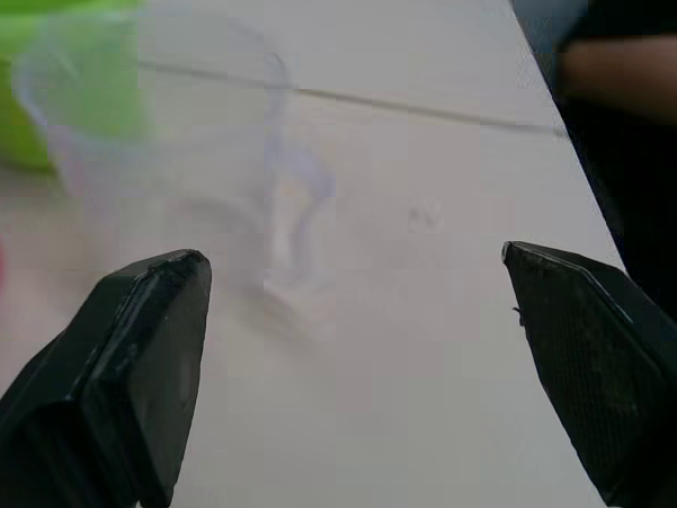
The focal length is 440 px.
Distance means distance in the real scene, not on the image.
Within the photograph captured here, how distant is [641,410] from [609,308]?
0.014 meters

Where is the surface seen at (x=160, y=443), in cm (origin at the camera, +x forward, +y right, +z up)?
(6.5, -2.6, -2.8)

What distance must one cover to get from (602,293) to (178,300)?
0.068 metres

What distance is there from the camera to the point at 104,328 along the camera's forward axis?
0.198ft

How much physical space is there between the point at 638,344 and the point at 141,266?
0.077 meters

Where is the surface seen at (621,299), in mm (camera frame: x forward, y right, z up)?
(66, 42, -7)

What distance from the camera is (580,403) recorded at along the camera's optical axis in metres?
0.071

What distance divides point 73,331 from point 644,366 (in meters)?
0.077

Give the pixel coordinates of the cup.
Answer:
(168,139)

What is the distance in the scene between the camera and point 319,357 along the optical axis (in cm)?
18.5

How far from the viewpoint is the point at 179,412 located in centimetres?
7.3

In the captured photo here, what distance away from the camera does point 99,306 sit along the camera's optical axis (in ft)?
0.209

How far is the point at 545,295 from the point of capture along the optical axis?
8.2 centimetres

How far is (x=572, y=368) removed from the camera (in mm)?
73

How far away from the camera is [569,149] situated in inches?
12.73
